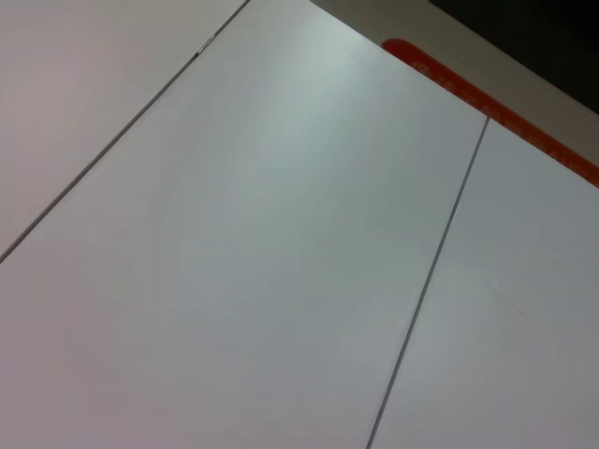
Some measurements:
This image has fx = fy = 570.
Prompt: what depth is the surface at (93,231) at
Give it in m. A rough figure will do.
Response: 0.56m or so.

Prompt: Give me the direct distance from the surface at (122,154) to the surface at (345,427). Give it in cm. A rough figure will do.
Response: Somewhere around 37cm.

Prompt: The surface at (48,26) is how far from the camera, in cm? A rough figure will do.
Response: The depth is 66cm.

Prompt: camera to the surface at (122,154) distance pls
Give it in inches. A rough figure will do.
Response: Estimated at 24in.

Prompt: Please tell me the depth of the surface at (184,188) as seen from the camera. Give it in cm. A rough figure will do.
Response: I'd say 62cm.

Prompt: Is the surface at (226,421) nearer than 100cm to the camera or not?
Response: Yep.

